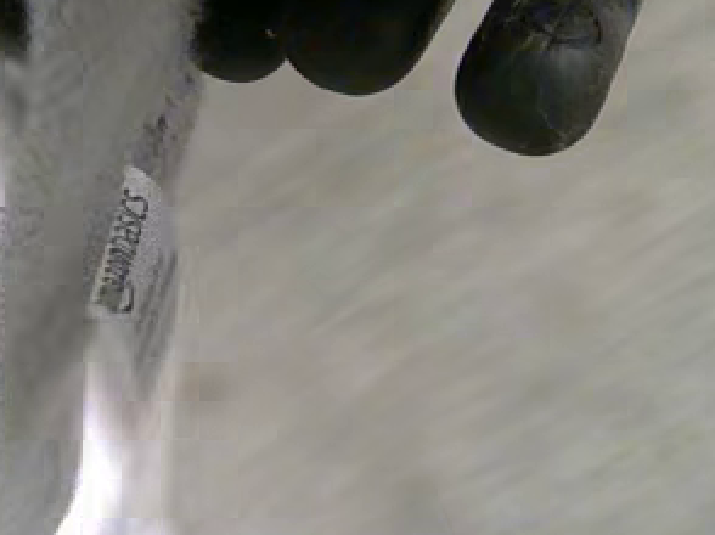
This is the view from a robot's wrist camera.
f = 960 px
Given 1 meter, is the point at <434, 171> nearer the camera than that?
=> yes
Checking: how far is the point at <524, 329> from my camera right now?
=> 56.7 centimeters
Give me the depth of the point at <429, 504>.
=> 58.0 centimeters
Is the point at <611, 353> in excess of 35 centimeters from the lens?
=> yes
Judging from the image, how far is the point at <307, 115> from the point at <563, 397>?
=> 22.2 centimeters
